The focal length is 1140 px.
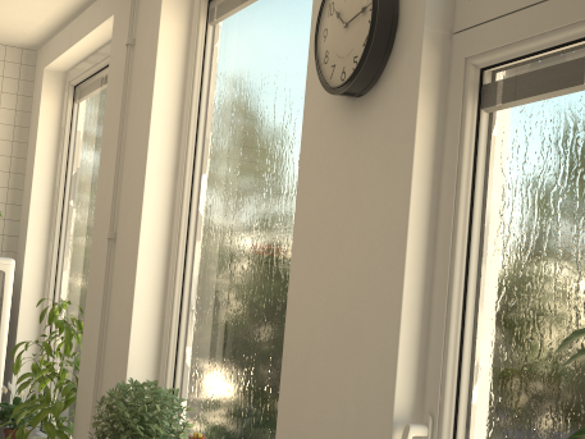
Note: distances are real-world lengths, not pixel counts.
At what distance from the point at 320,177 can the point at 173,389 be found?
149 centimetres

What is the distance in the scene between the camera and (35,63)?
23.6 feet

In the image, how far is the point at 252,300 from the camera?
4.00m

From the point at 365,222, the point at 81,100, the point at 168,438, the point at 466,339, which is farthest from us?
the point at 81,100

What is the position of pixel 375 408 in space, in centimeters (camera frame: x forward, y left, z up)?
(274, -20, -46)

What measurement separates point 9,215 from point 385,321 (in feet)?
15.6

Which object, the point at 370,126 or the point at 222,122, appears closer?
the point at 370,126

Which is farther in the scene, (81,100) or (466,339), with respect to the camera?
(81,100)

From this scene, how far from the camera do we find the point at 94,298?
5281 mm

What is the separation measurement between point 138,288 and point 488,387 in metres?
2.45

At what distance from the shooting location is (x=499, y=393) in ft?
8.12

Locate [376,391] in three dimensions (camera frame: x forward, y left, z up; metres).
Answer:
(2.74, -0.21, -0.42)

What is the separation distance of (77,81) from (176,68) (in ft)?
6.99

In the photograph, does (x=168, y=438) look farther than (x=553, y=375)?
Yes

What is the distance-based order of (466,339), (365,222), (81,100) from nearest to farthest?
(466,339) → (365,222) → (81,100)

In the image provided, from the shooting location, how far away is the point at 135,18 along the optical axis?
17.0 ft

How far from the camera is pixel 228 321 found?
4.19 meters

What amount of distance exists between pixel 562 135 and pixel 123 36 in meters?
3.31

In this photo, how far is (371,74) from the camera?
291cm

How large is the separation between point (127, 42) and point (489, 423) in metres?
3.13

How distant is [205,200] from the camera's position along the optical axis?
180 inches

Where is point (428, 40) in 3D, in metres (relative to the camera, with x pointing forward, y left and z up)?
(2.75, -0.33, 0.43)

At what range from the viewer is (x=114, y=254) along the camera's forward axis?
5.05 metres
